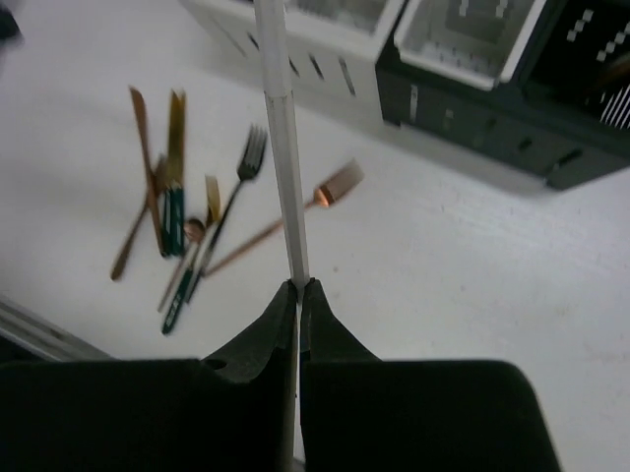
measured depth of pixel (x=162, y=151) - 46.4 centimetres
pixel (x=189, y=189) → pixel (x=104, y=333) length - 20.9 centimetres
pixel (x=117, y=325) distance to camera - 47.1 centimetres
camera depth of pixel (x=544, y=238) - 37.3 centimetres
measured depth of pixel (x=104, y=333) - 47.5 centimetres
